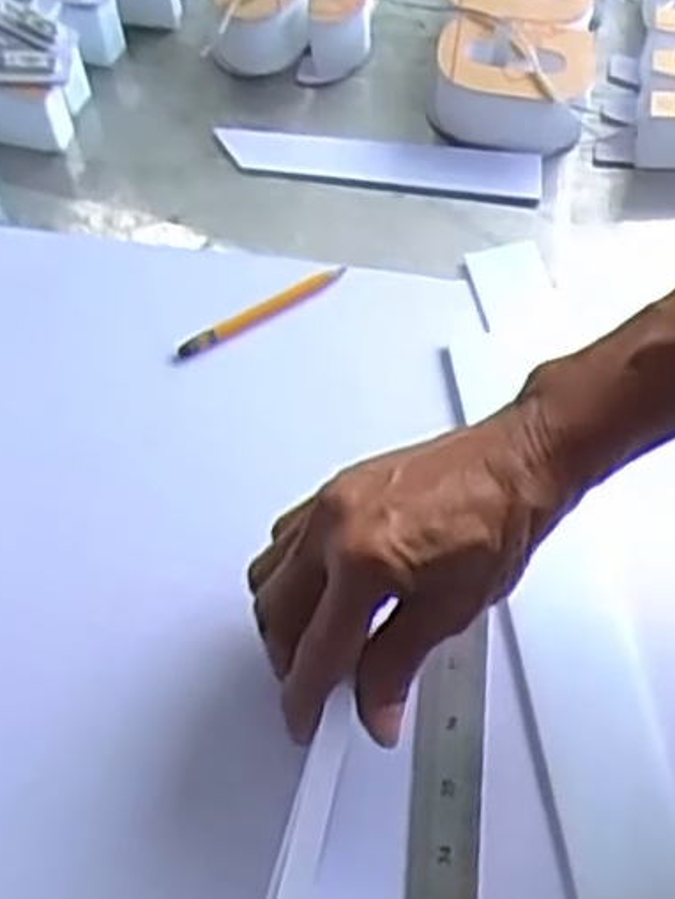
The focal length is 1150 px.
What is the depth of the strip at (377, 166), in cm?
62.7
